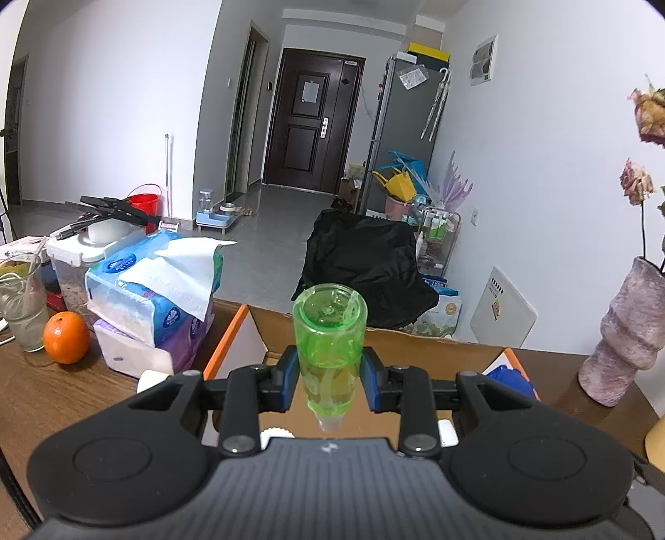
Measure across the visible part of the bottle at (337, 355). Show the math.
Real size ≈ 2.6 cm
Endpoints: (299, 359), (361, 354)
Size in the image = √((361 − 299)² + (359 − 354)²) = 62 px
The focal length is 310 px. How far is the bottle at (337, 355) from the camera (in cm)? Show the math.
Distance from the camera = focal length × real size / size in the image = 310 × 2.6 / 62 = 13.0 cm
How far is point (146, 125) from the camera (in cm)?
207.6
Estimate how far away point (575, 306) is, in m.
0.760
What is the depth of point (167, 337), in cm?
26.6
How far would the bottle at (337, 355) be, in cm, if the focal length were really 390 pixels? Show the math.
Distance from the camera = focal length × real size / size in the image = 390 × 2.6 / 62 = 16.4 cm
